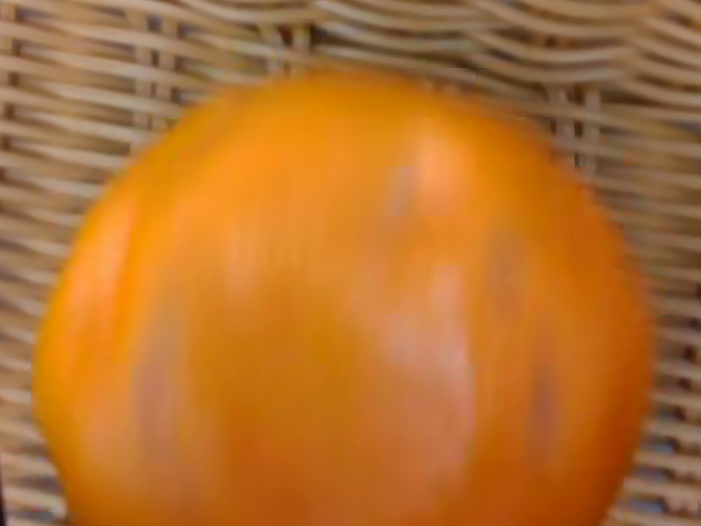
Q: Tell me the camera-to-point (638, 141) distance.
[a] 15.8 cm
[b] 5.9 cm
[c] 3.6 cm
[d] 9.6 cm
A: a
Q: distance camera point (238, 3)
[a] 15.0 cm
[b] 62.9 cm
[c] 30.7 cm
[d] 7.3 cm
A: a
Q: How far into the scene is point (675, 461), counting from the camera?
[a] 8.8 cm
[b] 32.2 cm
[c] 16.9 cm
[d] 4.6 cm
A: c
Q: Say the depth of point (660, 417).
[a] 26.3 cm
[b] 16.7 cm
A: b
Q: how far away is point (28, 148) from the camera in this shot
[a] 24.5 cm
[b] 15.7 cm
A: b
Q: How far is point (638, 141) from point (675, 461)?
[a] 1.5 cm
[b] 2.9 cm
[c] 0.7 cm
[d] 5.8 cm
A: d
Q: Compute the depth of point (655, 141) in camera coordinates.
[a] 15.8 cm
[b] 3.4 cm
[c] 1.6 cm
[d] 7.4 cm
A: a
